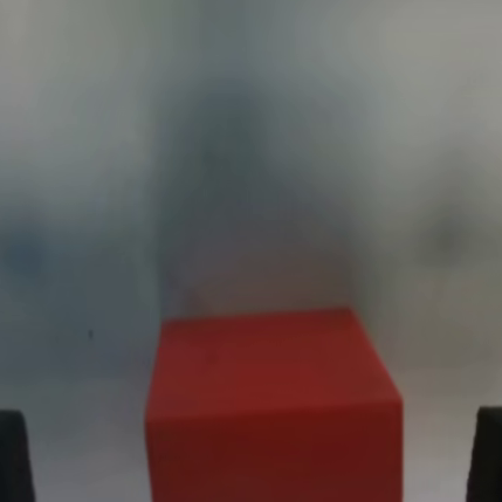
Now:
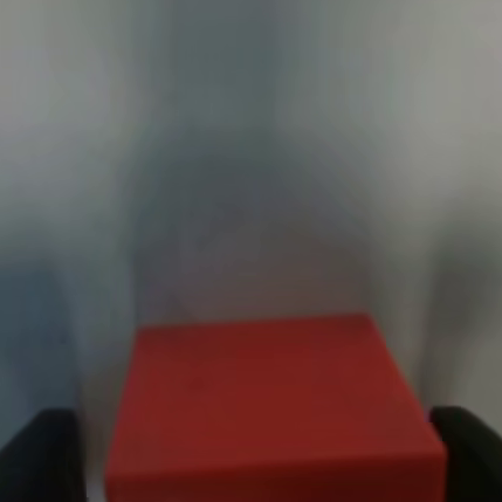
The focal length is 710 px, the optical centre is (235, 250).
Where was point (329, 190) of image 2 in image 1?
[326, 198]
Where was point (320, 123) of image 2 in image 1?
[317, 143]
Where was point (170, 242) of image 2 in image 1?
[194, 243]
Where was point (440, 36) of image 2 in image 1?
[414, 72]
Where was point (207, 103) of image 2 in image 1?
[225, 127]
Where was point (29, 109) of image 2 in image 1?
[80, 133]
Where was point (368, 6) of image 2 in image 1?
[354, 48]
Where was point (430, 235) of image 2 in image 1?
[410, 235]
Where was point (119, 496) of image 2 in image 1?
[159, 433]
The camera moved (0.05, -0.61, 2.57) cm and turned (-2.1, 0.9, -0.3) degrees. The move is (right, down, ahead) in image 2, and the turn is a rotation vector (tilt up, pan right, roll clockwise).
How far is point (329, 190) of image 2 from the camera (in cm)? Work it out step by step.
Match in image 1: (326, 198)
Lens distortion: small
Corrected for the turn = (326, 198) rotated by (2.1, -0.9, 0.3) degrees = (315, 172)
Shift in y = 172 − 190 = -18 px
Pixels from centre = 172 − 250 = -78 px
Depth = (focal length × move down − pixels from centre × move ahead) ÷ shift = (710 × (-0.61) − (-78) × 2.57) ÷ (-18) = (-433.1 − (-200.46)) ÷ (-18) = -232.64 ÷ (-18) = 12.9 cm
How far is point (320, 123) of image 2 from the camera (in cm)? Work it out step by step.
Match in image 1: (317, 143)
Lens distortion: small
Corrected for the turn = (317, 143) rotated by (2.1, -0.9, 0.3) degrees = (307, 117)
Shift in x = 307 − 320 = -13 px
Pixels from centre = 307 − 235 = 72 px
Depth = (focal length × move right − pixels from centre × move ahead) ÷ shift = (710 × 0.05 − 72 × 2.57) ÷ (-13) = (35.5 − 185.04) ÷ (-13) = -149.54 ÷ (-13) = 11.5 cm
